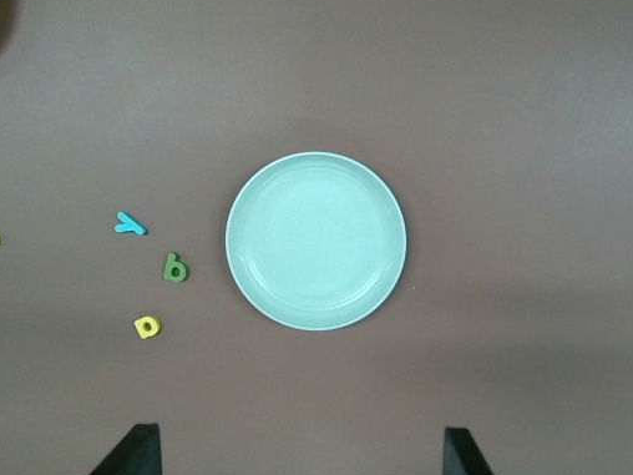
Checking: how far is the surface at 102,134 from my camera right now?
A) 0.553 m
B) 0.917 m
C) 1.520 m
A) 0.553 m
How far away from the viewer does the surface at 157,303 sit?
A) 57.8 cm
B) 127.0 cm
A) 57.8 cm
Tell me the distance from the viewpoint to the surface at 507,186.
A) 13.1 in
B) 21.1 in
B) 21.1 in
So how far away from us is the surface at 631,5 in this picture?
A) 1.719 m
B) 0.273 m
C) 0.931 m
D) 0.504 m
D) 0.504 m
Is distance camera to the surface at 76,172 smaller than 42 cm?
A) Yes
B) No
B) No
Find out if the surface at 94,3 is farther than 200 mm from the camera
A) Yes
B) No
A) Yes
